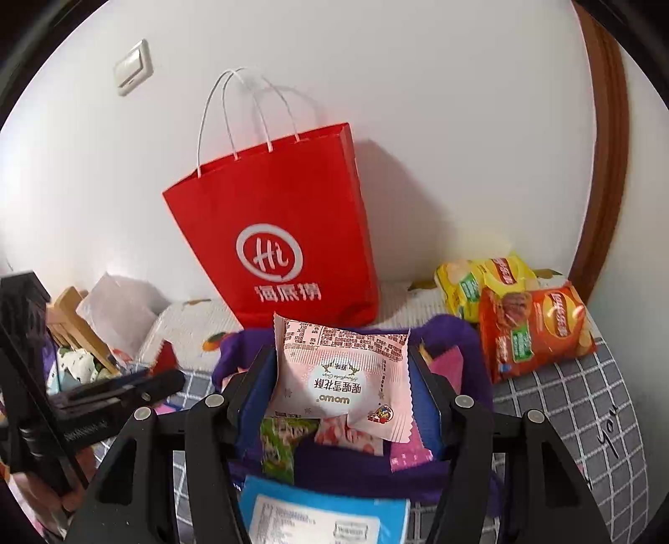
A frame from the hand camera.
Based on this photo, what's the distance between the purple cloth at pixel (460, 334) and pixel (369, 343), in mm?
Approx. 224 mm
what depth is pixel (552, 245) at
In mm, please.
Approx. 382 mm
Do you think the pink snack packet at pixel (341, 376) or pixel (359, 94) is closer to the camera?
The pink snack packet at pixel (341, 376)
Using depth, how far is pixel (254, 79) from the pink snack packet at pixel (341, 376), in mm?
Approx. 370 mm
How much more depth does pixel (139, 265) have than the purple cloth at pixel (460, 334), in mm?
Approx. 192 mm
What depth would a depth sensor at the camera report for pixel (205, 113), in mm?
Approx. 256 mm
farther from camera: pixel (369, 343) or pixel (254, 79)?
Pixel (254, 79)
